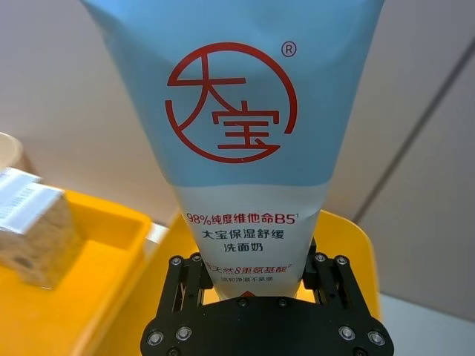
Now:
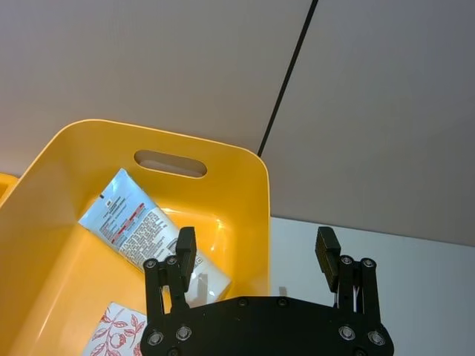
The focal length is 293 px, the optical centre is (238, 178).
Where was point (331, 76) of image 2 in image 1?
[435, 164]
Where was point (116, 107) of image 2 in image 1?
hidden
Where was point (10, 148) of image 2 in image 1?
[137, 192]
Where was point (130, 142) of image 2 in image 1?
hidden
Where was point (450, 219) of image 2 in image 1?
out of view
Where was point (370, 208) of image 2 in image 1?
[457, 290]
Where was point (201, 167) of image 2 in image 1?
hidden
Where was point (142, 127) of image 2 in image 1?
hidden
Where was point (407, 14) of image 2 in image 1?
out of view
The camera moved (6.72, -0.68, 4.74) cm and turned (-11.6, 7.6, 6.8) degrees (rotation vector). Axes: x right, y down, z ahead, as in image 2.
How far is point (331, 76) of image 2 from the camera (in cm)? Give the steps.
Same point in image 1: (435, 164)
Lens distortion: small
Without the rotation = (435, 164) rotated by (11.6, -7.6, -6.8) degrees = (383, 86)
Parallax in x = 383 - 331 = 52 px
Pixels from centre = 383 - 238 = 145 px
Depth = (focal length × move right - pixels from centre × move ahead) / parallax = (293 × 6.72 - 145 × 4.74) / 52 = (1968.96 - 687.3) / 52 = 1281.66 / 52 = 24.6 cm
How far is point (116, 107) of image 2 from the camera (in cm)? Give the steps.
Same point in image 1: hidden, so can't triangulate
Estimated depth ≈ 27.3 cm
